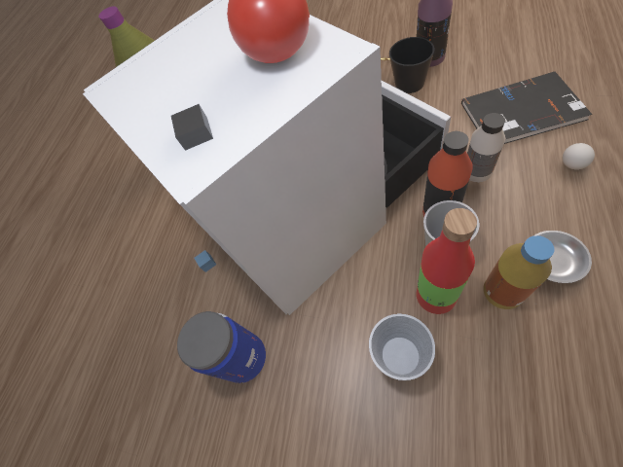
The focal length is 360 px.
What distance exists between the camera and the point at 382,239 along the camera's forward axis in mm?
614

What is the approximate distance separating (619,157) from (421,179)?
0.321m

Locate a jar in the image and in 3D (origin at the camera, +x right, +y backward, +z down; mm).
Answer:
(220,347), at (-110, -434, 138)

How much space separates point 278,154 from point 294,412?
378mm

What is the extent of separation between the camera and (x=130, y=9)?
118.2 cm

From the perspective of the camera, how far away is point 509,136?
644 mm

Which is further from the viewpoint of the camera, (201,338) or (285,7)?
(201,338)

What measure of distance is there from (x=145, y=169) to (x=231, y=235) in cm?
56.2

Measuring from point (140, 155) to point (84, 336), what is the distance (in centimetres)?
47.4

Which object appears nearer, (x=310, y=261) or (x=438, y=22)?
(x=310, y=261)

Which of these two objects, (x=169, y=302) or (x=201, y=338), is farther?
(x=169, y=302)

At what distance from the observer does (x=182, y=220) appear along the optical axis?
2.367 feet

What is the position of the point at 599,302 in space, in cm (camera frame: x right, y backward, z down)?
(40.4, -50.3, 9.6)

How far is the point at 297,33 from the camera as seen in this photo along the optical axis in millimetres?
317

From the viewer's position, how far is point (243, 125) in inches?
12.70

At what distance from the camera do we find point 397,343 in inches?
20.74

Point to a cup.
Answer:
(402, 346)

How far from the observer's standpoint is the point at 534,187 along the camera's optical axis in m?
0.604

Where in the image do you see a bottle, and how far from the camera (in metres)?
(448, 171), 0.487 metres

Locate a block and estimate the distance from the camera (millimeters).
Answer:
(191,126), 310 millimeters

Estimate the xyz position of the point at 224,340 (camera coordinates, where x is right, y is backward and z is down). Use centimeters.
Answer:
(-10.6, -43.7, 13.0)
